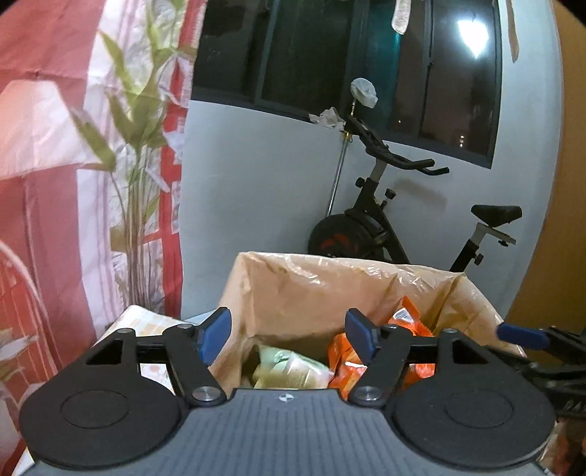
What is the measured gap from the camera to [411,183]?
4.541 feet

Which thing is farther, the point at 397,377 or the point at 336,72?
the point at 336,72

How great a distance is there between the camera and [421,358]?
3.43 inches

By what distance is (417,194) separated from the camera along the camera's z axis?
136.7 centimetres

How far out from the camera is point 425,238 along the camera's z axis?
1.36 m

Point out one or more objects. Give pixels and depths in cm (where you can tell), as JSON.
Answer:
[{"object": "black exercise bike", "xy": [385, 227], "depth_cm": 128.3}, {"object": "tan plastic bag", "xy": [311, 289], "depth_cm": 31.5}, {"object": "pale green snack pack", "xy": [289, 370]}]

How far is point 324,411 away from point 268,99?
1.47m

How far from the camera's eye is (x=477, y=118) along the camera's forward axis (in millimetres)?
1089

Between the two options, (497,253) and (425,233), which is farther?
(425,233)

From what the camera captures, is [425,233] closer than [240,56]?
No

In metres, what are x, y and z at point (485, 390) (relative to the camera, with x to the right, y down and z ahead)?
(0.052, 0.037, 0.050)

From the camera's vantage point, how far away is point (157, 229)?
2.050ft

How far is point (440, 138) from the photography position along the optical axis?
51.41 inches

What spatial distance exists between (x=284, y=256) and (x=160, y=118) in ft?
1.50

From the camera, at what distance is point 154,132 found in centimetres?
51.5

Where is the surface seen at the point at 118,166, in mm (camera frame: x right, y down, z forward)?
(-309, -153, 424)

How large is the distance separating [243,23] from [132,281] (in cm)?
129.8

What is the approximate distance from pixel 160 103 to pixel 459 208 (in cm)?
136.9
